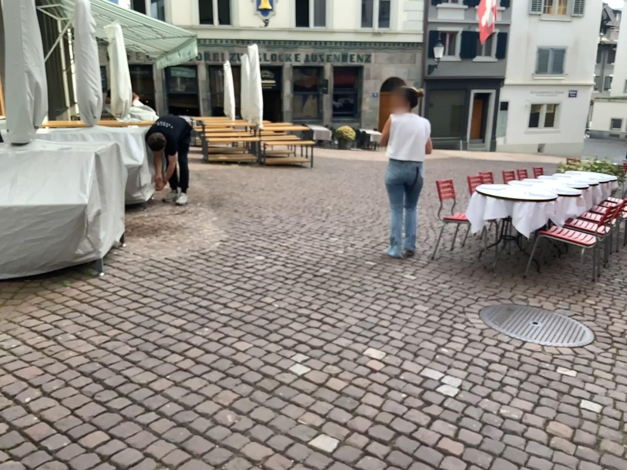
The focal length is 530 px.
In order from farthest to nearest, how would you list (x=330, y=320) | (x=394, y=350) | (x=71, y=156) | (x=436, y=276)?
(x=436, y=276) → (x=71, y=156) → (x=330, y=320) → (x=394, y=350)

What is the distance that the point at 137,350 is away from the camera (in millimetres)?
2834

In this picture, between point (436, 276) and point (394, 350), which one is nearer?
point (394, 350)

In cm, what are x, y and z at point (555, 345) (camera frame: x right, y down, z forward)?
(155, 69, 330)

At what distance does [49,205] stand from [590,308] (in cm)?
403

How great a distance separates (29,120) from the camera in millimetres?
3945

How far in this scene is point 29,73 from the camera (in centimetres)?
385

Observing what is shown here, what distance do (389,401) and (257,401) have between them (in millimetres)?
628

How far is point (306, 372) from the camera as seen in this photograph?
2.73m

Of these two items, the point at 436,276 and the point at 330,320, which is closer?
the point at 330,320

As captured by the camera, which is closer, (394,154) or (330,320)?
(330,320)

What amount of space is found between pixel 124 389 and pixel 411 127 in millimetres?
3340

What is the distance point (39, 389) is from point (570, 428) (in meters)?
2.42

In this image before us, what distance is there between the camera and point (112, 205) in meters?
4.31

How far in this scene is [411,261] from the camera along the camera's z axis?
491 cm

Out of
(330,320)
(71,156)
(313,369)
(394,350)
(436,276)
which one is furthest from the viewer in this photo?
(436,276)

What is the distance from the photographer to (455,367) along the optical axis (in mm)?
2918

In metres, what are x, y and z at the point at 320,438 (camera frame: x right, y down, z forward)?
(0.05, 0.84, 2.19)

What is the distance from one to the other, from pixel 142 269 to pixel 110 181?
0.77 metres

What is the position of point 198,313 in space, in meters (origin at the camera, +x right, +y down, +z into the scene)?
(-0.70, 0.50, 3.37)

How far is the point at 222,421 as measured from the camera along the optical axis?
225 cm

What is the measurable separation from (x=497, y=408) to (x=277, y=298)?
66.7 inches

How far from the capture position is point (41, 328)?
3.04 meters
